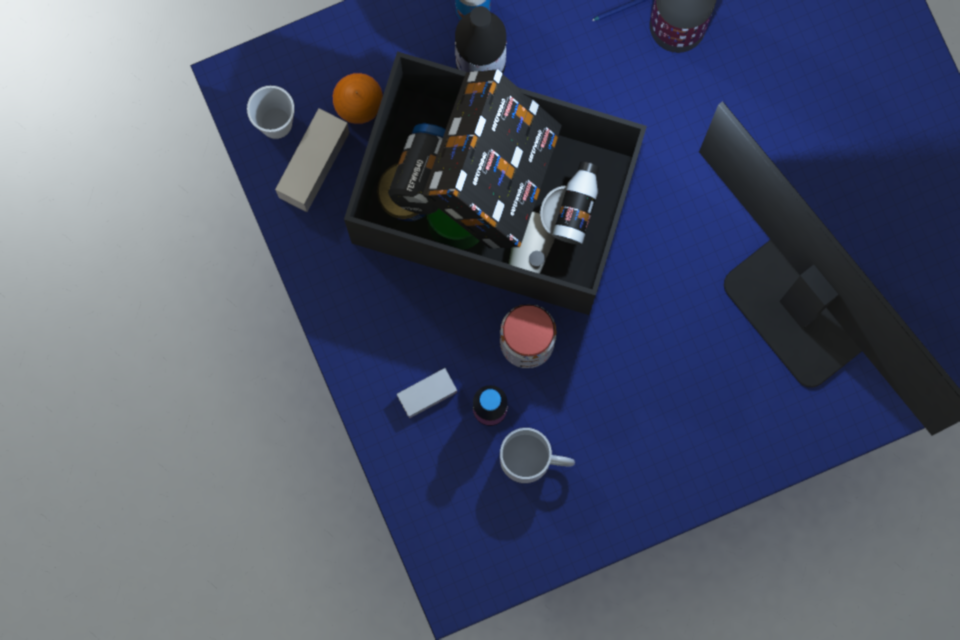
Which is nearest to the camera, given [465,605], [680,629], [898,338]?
[898,338]

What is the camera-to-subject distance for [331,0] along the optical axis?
4838mm

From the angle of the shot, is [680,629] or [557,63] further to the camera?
[680,629]

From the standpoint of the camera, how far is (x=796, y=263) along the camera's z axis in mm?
3872

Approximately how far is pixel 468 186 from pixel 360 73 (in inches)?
14.44

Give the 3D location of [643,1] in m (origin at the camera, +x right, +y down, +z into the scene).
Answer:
(0.253, -0.492, 4.097)

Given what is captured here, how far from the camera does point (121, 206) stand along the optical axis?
188.56 inches

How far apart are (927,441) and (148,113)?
1.522 metres

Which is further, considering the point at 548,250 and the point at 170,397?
the point at 170,397

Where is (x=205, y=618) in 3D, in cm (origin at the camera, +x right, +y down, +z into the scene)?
(-48.6, 52.8, 469.3)

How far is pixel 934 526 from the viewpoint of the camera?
4.712 metres

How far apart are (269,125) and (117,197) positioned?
794 mm

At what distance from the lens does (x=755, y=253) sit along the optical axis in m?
4.041

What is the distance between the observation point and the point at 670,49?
407.8 centimetres

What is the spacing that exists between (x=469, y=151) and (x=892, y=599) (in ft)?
4.571

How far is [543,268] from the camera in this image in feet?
13.272

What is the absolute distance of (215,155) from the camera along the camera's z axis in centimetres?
480.1
